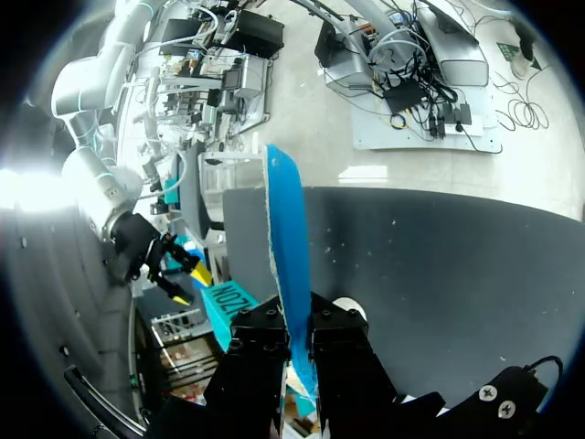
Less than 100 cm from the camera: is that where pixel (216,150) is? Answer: nope
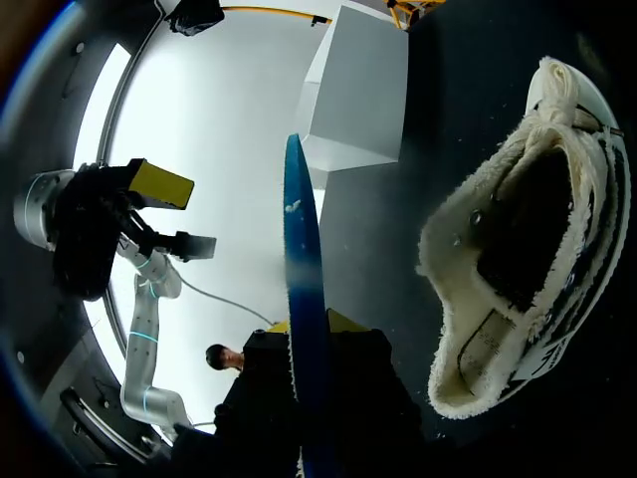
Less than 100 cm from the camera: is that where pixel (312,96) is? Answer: yep
